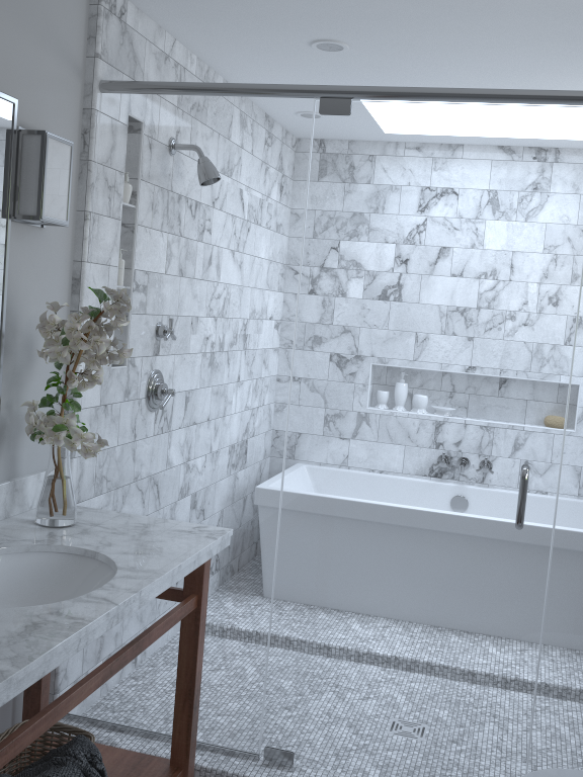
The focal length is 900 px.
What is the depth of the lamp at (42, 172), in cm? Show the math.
Opposite edges: (44, 130), (39, 225)
Real size ≈ 27.7 cm
Size in the image = √((44 − 39)² + (225 − 130)²) = 95 px
Depth = focal length × real size / size in the image = 900 × 27.7 / 95 = 262.4 cm
